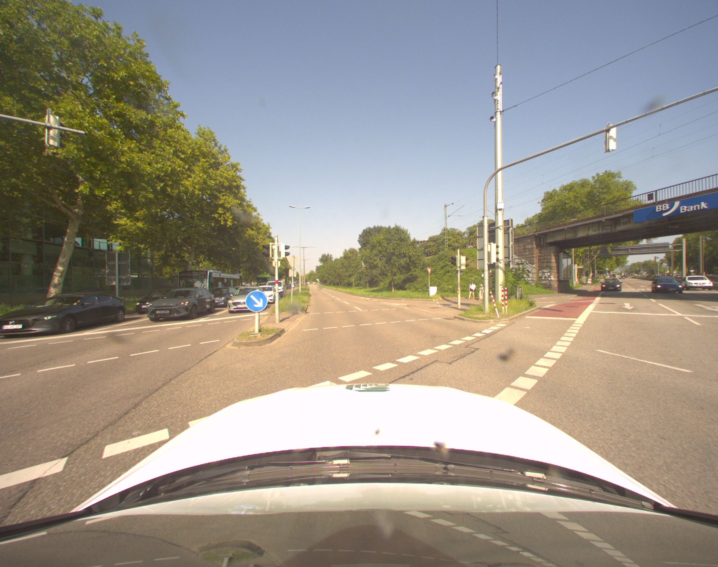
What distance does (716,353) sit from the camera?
536 centimetres

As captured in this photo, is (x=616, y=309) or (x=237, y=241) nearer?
(x=616, y=309)

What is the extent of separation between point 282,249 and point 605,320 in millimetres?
12709

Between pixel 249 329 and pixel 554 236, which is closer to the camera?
pixel 249 329

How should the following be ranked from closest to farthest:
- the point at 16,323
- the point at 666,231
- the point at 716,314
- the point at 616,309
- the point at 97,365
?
the point at 97,365
the point at 16,323
the point at 716,314
the point at 616,309
the point at 666,231

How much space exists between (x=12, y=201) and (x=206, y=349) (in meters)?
18.9

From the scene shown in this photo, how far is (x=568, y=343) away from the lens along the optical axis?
6.56 metres

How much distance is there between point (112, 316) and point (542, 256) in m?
34.1

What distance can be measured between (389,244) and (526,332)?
89.5ft

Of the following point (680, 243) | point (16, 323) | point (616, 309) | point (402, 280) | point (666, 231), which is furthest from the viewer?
point (680, 243)

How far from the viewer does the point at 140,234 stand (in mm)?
23297

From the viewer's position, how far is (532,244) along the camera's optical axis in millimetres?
28653

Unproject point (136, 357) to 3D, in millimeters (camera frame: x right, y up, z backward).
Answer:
(-5136, -1688, -6059)

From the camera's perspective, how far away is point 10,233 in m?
15.6

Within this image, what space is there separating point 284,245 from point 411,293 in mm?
17702

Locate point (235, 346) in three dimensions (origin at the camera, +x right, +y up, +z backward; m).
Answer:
(-3.29, -1.63, -6.86)

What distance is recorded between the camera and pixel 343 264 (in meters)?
65.0

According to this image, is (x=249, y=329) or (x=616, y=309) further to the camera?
(x=616, y=309)

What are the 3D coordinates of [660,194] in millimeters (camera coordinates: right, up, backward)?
(20079, 5822, -18168)

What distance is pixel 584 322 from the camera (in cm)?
964

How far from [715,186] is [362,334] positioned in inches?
904

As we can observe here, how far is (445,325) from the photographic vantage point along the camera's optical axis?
949 centimetres

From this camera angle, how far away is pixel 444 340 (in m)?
7.18
